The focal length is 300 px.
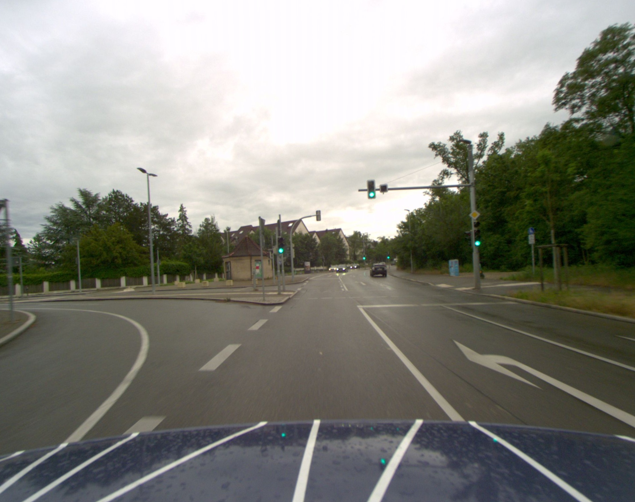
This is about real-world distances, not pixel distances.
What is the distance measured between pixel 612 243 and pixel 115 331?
71.3 feet

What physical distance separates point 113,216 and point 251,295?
2112 inches

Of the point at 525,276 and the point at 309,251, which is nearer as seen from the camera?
the point at 525,276

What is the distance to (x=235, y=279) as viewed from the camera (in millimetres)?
31278

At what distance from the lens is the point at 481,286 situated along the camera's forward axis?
1629cm

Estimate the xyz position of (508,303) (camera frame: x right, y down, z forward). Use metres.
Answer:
(7.44, 2.08, 11.70)

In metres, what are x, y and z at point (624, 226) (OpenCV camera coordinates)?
(13.19, -1.00, 13.08)

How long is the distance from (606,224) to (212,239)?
5546 cm

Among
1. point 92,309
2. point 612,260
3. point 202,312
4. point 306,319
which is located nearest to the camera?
point 306,319

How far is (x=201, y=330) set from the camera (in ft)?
26.8

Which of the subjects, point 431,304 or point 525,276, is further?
point 525,276

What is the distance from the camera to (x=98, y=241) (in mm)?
42316

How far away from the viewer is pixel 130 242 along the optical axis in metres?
41.1

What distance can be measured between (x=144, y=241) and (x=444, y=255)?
1852 inches

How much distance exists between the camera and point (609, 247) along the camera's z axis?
14779 millimetres

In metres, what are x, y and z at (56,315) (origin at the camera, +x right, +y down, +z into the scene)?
(-10.50, 2.61, 12.06)

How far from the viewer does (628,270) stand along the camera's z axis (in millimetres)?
12977

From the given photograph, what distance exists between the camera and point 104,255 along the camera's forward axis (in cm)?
3819

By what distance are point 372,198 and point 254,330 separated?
438 inches

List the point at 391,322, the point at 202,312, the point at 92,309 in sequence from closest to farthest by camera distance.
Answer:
the point at 391,322, the point at 202,312, the point at 92,309

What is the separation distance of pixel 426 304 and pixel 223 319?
25.7 ft

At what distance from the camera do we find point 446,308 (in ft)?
35.3

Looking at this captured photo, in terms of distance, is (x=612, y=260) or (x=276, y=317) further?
(x=612, y=260)
